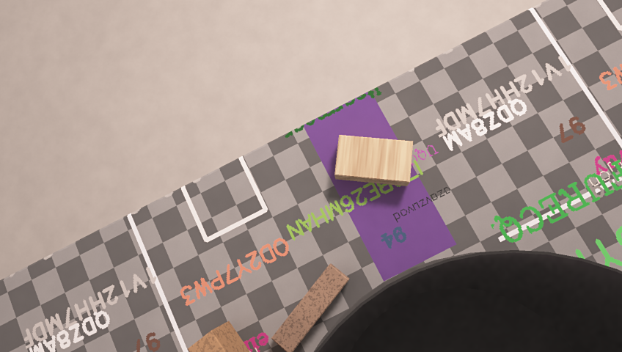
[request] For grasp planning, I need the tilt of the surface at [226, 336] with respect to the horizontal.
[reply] 90 deg
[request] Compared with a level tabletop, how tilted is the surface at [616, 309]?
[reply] 80 deg
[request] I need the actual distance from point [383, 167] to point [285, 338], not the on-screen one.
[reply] 15.3 centimetres
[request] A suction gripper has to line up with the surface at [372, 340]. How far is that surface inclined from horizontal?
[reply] 0 deg
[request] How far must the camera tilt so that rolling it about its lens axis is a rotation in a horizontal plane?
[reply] 11 deg
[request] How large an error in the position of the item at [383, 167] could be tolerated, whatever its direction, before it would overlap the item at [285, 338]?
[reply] 7.0 centimetres
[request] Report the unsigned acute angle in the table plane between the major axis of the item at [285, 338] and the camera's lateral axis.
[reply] 51 deg
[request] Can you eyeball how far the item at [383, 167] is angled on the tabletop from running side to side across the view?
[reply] 7 deg
